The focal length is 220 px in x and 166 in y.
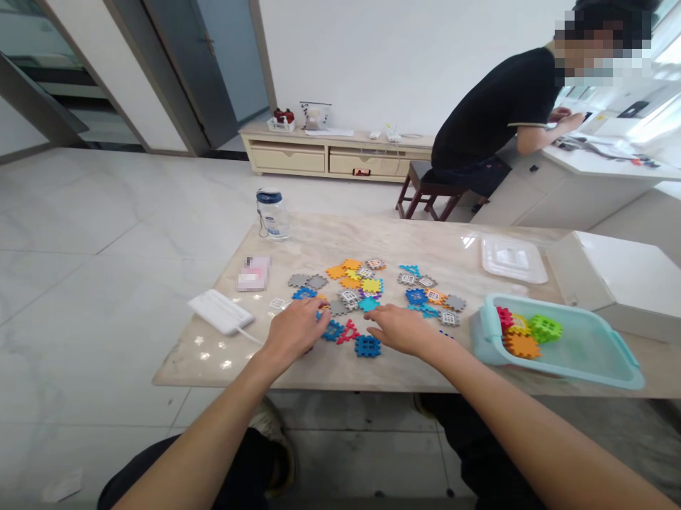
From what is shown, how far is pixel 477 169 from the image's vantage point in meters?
1.038

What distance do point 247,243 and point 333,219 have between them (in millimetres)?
317

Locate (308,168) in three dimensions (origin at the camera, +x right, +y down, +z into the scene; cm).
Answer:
(-26.4, -94.0, 184.1)

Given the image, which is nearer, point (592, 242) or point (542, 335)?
point (542, 335)

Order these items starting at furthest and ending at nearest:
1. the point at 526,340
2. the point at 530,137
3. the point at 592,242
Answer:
the point at 530,137 > the point at 592,242 > the point at 526,340

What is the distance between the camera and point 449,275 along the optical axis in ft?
2.176

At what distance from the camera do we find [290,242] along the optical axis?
0.748 meters

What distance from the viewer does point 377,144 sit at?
1.596 meters

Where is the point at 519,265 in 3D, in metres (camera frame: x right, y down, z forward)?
(0.579, 0.044, 0.695)

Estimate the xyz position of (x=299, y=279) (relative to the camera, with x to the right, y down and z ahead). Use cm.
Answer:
(-11.1, 8.8, 62.9)

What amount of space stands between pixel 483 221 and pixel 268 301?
124.3 centimetres

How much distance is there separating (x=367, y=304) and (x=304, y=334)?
9.44 inches

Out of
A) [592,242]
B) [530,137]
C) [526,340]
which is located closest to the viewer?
[526,340]

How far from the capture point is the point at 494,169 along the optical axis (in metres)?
1.032

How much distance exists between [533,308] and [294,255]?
64.0cm

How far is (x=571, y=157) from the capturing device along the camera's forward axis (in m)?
0.815

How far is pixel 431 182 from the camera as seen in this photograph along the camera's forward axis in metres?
1.324

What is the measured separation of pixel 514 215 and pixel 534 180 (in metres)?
0.205

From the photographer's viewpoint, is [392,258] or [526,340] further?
[392,258]

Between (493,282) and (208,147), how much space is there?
108.74 inches

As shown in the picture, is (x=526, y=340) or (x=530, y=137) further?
(x=530, y=137)

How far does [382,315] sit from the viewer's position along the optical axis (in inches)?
15.55

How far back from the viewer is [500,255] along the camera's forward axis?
0.731 meters
